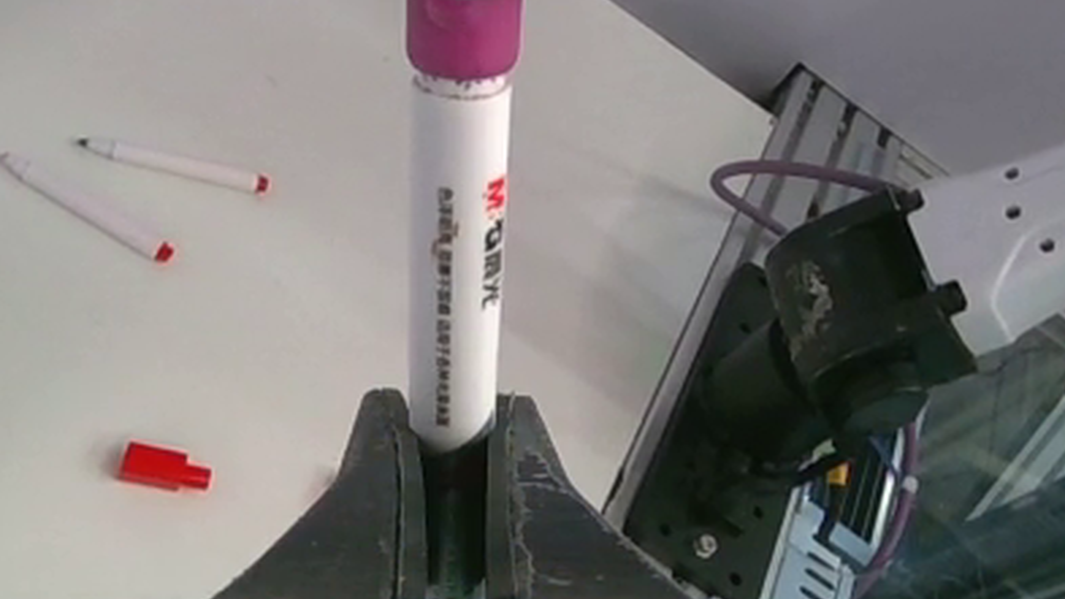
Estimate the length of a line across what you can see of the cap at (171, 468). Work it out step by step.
True size ≈ 3.4 cm
Opposite edges: (121, 460), (210, 475)
Size in the image = √((210 - 121)² + (475 - 460)²) = 90 px
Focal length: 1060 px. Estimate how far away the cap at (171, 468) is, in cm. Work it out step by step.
Depth = focal length · true size / size in the image = 1060 · 3.4 / 90 = 40.0 cm
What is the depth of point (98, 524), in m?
0.394
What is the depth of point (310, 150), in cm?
53.0
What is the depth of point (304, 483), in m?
0.436
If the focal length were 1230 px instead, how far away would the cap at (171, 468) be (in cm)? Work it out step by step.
Depth = focal length · true size / size in the image = 1230 · 3.4 / 90 = 46.5 cm
